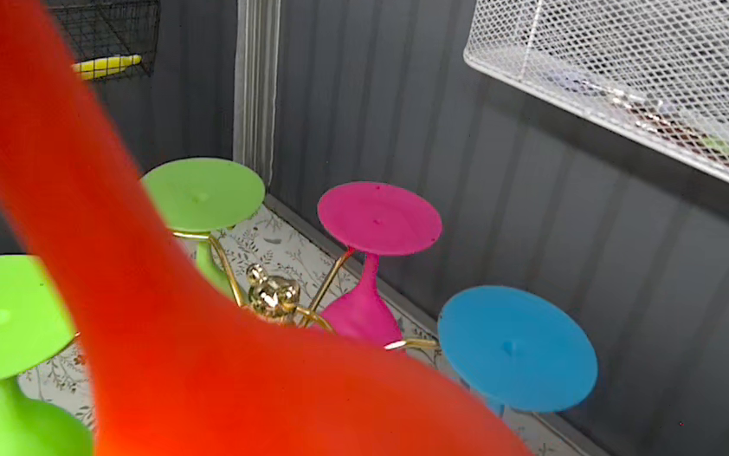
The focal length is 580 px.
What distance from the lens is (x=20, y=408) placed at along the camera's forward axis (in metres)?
0.284

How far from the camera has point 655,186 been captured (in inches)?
20.81

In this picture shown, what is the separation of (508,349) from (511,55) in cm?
24.7

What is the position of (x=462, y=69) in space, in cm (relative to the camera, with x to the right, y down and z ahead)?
(10.9, -16.7, 64.1)

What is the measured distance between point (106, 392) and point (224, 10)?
0.827 meters

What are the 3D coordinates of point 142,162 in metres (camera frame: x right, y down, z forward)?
(-0.317, -0.090, 0.831)

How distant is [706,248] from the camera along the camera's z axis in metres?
0.513

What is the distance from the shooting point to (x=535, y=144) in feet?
1.978

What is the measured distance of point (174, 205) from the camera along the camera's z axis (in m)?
0.344

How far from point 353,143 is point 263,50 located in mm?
199

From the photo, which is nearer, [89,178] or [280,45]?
[89,178]

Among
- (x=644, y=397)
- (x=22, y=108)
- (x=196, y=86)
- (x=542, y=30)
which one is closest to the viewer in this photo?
(x=22, y=108)

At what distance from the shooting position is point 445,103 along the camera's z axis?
0.673 metres

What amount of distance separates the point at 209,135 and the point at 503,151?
47.2 cm

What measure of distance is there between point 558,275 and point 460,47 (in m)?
0.257

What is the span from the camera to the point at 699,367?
0.552 m

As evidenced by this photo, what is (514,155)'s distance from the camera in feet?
2.055

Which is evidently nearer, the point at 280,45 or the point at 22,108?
the point at 22,108

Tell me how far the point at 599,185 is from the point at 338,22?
392 mm

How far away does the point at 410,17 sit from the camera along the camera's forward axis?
26.36 inches

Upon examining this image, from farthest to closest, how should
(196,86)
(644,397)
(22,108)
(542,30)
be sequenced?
1. (196,86)
2. (644,397)
3. (542,30)
4. (22,108)

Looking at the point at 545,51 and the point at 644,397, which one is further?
the point at 644,397

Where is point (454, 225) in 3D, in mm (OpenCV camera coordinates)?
(111, -5, 719)
